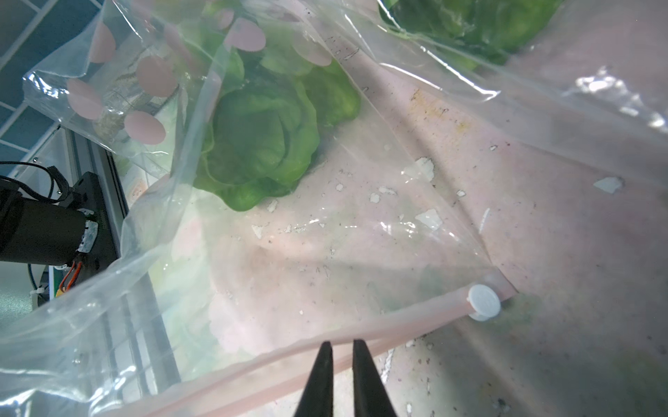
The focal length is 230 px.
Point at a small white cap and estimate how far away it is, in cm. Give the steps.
Location: (483, 299)
Endpoints: (470, 304), (499, 299)
Span in pixels = √((499 - 470)² + (304 - 299)²) = 29 px
Real span ≈ 1.6 cm
Distance from the camera = focal length × real span / span in pixels = 230 × 1.6 / 29 = 12.7 cm
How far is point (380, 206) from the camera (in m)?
0.17
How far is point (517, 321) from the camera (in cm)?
12.4
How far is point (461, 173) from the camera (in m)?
0.15
